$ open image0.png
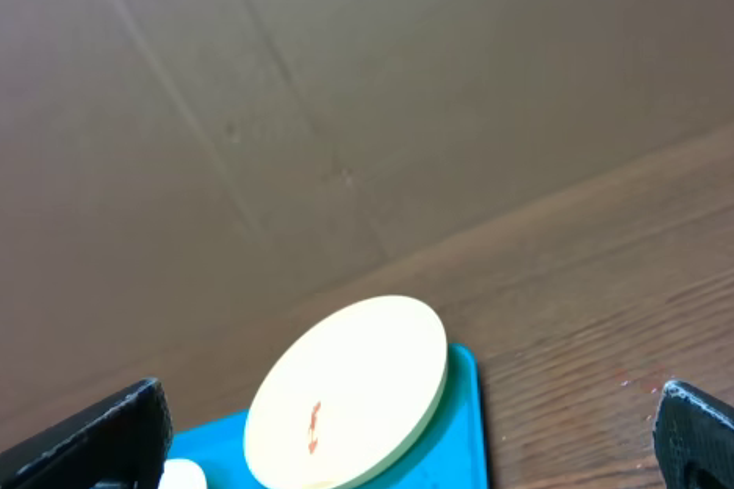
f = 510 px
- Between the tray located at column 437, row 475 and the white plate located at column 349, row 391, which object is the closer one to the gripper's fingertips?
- The tray
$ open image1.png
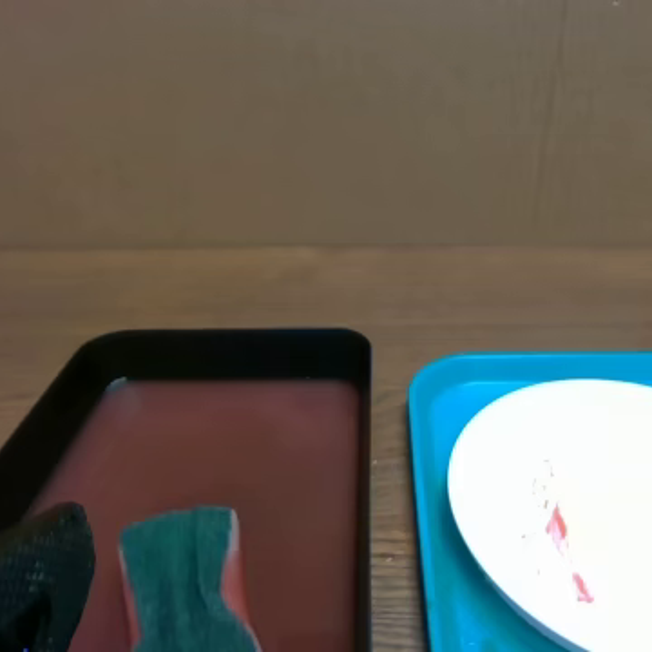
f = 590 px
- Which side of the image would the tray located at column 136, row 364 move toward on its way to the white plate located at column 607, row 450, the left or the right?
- Right
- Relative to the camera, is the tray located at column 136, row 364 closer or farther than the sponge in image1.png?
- Farther
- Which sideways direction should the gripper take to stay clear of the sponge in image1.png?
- Right
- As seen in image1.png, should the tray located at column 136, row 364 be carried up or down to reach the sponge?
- Down
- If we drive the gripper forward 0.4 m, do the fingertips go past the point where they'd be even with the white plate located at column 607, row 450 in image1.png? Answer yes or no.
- Yes
